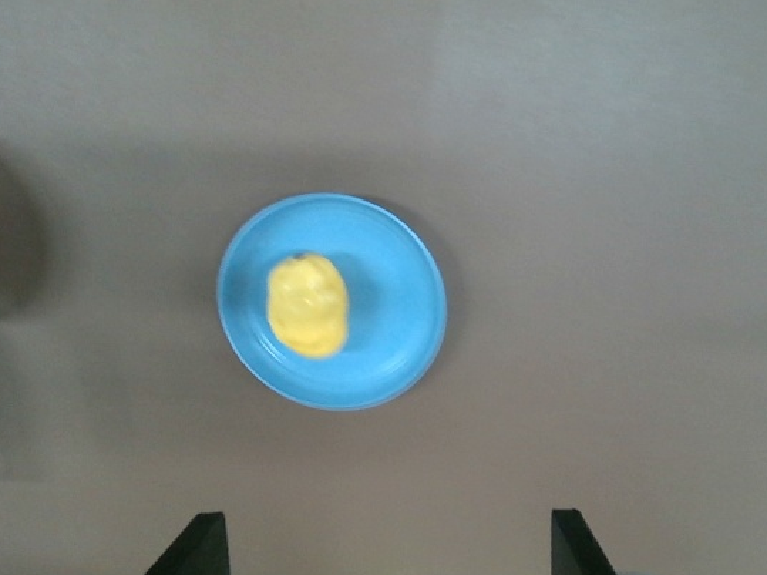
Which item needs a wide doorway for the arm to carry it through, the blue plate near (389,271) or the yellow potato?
The blue plate.
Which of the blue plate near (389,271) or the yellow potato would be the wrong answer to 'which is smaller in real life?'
The blue plate.
